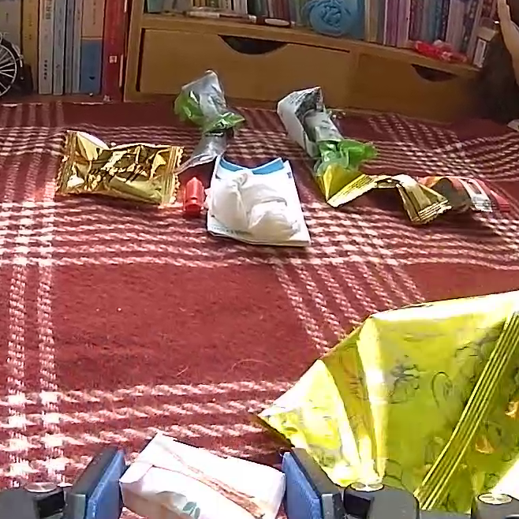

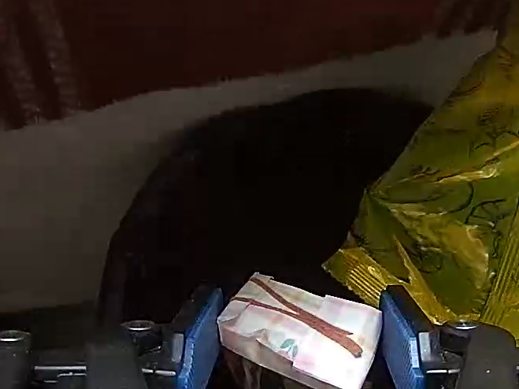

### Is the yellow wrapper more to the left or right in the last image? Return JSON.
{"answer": "right"}

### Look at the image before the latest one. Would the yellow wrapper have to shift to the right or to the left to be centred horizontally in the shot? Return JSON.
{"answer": "right"}

